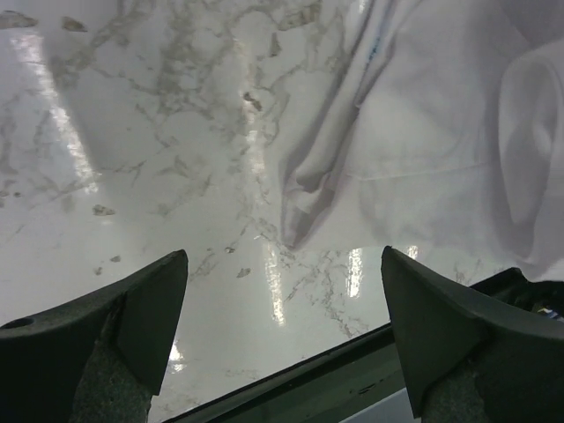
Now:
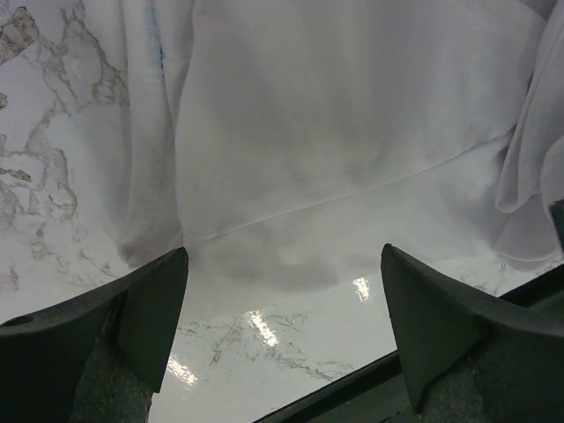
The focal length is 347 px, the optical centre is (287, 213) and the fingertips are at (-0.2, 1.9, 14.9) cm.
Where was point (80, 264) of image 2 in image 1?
[252, 186]
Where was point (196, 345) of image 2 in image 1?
[285, 280]
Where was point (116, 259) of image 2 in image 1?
[275, 188]
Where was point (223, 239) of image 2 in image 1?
[362, 184]
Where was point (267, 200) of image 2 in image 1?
[383, 165]
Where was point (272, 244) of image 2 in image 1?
[375, 199]
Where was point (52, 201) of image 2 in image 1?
[264, 130]
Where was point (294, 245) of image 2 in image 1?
[384, 205]
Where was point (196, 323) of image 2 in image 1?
[294, 259]
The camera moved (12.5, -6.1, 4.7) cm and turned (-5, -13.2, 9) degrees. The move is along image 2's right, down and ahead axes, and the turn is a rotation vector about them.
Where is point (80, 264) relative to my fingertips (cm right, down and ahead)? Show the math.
In image 1: (252, 186)
Lens distortion: small
Corrected for the turn = (252, 186) rotated by (5, 13.2, -9) degrees = (326, 155)
Shift in x = 326 - 80 = 246 px
Pixels from centre = 326 - 287 = 39 px
Depth = (focal length * move right - pixels from centre * move ahead) / shift = (347 * 12.5 - 39 * 4.7) / 246 = (4337.5 - 183.3) / 246 = 4154.2 / 246 = 16.9 cm
Right of the camera: about -10.2 cm
Down from the camera: about 2.6 cm
From the fingertips = (right, down, depth) - fingertips = (-10.2, 2.6, 16.9) - (-0.2, 1.9, 14.9) = (-10.0, 0.7, 2.0) cm
Between the fingers? no
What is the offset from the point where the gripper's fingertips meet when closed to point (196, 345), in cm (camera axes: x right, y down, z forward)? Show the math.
In image 1: (285, 280)
Lens distortion: small
Corrected for the turn = (285, 280) rotated by (5, 13.2, -9) degrees = (374, 244)
Shift in x = 374 - 196 = 178 px
Pixels from centre = 374 - 287 = 87 px
Depth = (focal length * move right - pixels from centre * move ahead) / shift = (347 * 12.5 - 87 * 4.7) / 178 = (4337.5 - 408.9) / 178 = 3928.6 / 178 = 22.1 cm
Right of the camera = (x - centre x) * depth / focal length = (196 - 287) * 22.1 / 347 = -5.8 cm
Down from the camera = (y - centre y) * depth / focal length = (345 - 213) * 22.1 / 347 = 8.4 cm
From the fingertips = (right, down, depth) - fingertips = (-5.8, 8.4, 22.1) - (-0.2, 1.9, 14.9) = (-5.6, 6.5, 7.2) cm
Between the fingers? no
